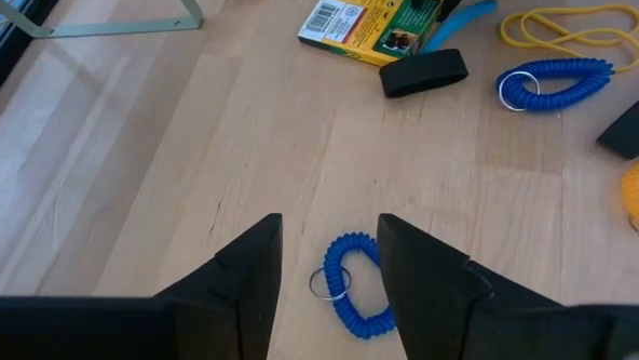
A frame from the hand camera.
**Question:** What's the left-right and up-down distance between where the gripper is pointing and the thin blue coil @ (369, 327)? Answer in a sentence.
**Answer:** Lining up the fingers on the thin blue coil @ (369, 327) means moving them 1.2 inches to the right and 3.5 inches down.

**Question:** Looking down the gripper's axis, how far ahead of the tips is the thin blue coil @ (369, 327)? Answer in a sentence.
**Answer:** Only counting the approach direction, the thin blue coil @ (369, 327) is forward of the fingertip plane by 2.0 inches.

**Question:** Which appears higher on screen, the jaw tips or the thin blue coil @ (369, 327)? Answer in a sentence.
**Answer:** In the photo, the jaw tips appear higher than the thin blue coil @ (369, 327).

